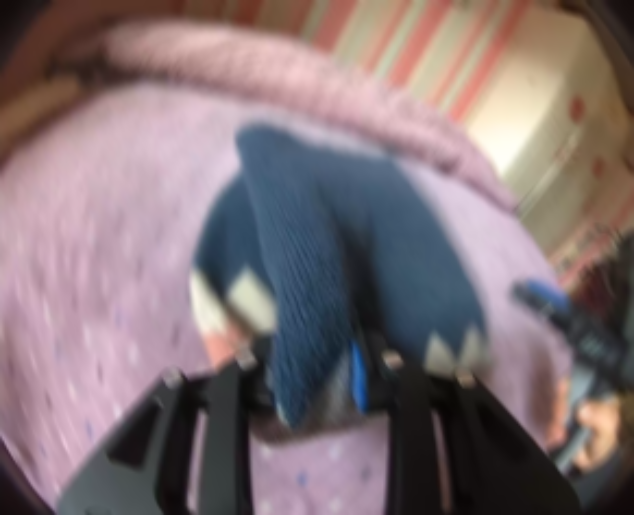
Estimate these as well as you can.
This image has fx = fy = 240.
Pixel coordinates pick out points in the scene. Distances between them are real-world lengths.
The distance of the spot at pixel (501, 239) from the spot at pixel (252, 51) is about 924 millimeters.
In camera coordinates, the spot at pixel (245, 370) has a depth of 70 millimeters.
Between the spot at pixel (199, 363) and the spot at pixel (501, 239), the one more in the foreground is the spot at pixel (199, 363).
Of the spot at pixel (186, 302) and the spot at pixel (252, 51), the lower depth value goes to the spot at pixel (186, 302).
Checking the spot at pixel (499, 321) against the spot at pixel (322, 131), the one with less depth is the spot at pixel (499, 321).
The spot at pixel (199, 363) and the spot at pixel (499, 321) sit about 428 millimeters from each other.
